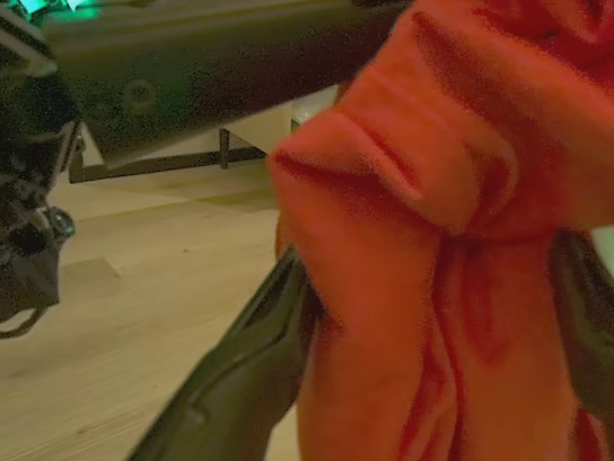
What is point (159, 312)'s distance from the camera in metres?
1.058

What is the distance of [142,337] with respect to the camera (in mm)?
998

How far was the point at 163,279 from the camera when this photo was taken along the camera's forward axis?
1.147 metres

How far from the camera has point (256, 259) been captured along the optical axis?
1223 millimetres

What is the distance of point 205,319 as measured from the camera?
1045 mm

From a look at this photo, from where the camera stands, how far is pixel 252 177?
1.598 meters

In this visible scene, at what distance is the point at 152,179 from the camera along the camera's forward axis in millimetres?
1539
